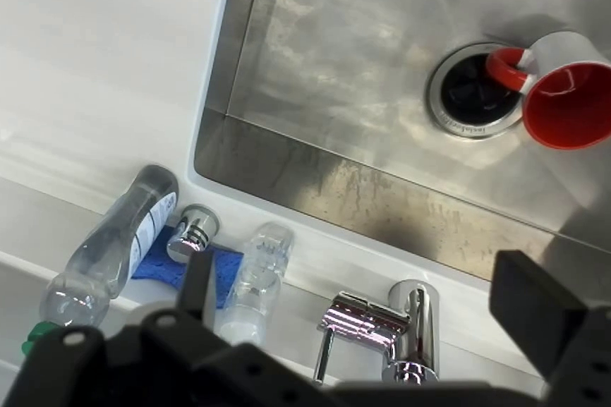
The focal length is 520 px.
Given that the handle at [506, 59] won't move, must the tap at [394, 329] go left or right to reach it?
Right

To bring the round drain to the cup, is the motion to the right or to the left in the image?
Right

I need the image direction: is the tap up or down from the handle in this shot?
Down

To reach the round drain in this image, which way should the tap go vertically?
Up

